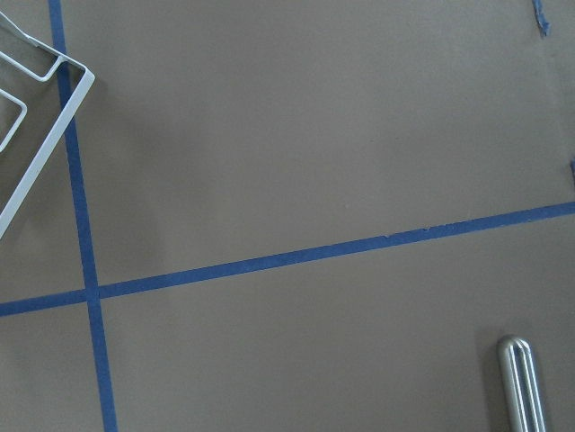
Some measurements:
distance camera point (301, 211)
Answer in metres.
0.333 metres
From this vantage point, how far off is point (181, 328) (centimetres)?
32.1 centimetres
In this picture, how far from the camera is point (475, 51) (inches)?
13.8 inches
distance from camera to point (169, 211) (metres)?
0.329 metres
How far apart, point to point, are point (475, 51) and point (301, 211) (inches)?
7.9 inches
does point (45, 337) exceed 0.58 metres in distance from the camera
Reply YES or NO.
NO
